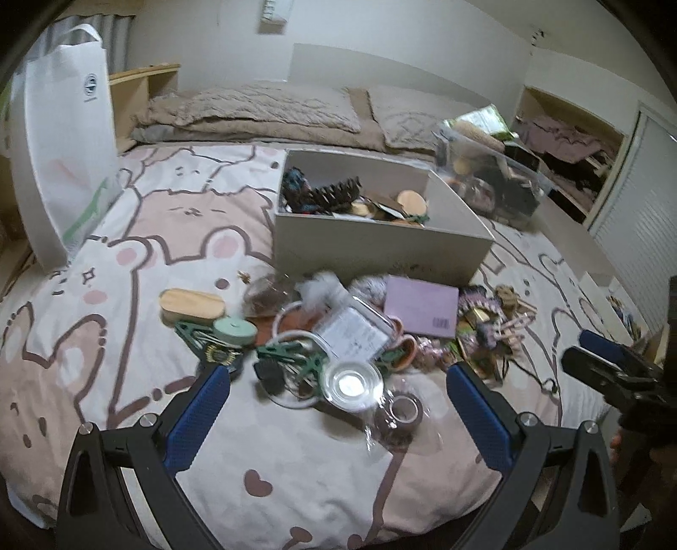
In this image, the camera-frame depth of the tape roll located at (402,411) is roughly 230 millimetres.
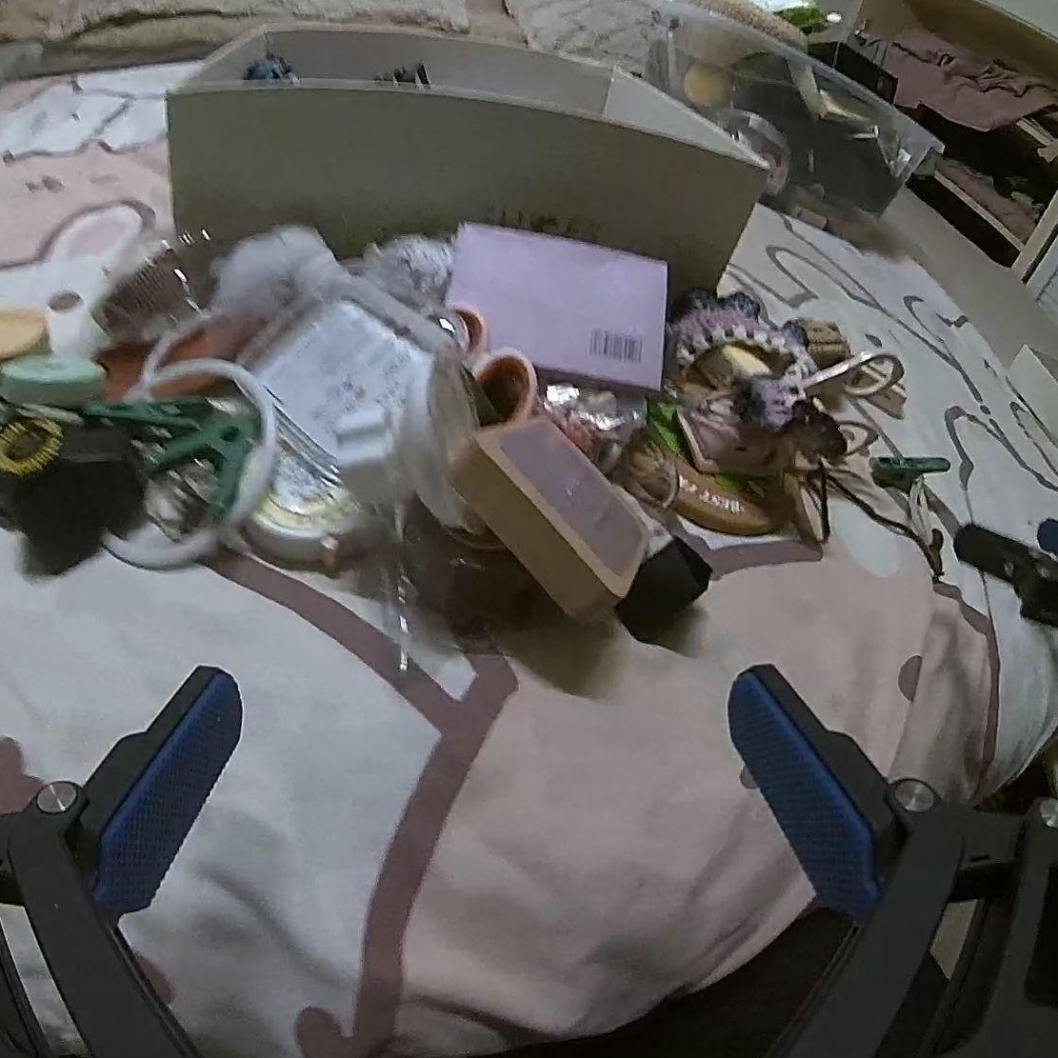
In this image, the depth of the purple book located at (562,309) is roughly 240 millimetres.
